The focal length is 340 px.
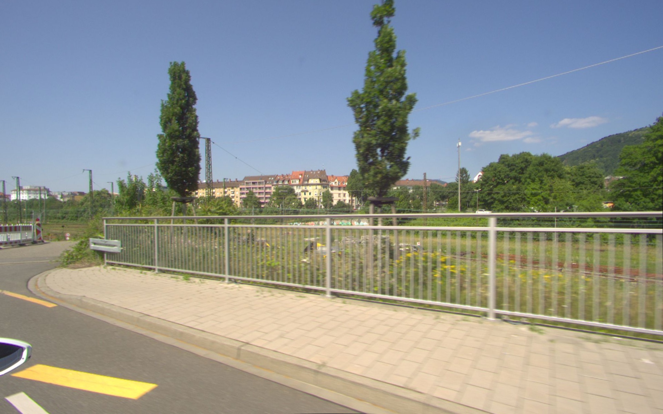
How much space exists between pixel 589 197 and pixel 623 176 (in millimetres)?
8016

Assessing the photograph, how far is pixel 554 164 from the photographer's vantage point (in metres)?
75.7

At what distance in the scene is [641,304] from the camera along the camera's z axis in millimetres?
27225

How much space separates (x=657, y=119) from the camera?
2529 inches

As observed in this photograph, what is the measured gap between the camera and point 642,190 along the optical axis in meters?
63.7

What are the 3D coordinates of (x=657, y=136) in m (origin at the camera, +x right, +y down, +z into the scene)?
(59.24, -13.50, 61.59)

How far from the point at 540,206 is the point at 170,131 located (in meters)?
82.3

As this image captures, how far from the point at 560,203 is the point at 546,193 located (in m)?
3.34

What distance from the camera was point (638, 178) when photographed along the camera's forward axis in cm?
6337

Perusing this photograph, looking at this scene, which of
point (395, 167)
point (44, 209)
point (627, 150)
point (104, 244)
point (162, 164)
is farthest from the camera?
point (627, 150)

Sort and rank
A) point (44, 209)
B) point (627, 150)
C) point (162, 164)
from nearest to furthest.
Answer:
point (162, 164) → point (44, 209) → point (627, 150)

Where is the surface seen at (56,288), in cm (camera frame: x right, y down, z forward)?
(-538, 143, 663)

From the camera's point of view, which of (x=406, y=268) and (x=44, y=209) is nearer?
(x=406, y=268)

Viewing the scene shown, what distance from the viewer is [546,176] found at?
242 feet

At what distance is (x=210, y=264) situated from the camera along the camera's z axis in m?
8.23

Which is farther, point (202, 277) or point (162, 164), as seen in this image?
point (162, 164)

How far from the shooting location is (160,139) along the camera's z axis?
413 inches

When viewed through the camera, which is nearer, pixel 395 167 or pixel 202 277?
pixel 395 167

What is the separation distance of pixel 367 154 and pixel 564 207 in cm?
7910

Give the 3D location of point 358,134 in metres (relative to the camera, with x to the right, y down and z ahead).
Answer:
(0.56, -1.58, 7.06)

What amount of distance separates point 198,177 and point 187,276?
15.6 feet

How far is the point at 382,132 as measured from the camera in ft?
22.6

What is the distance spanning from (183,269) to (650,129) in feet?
293
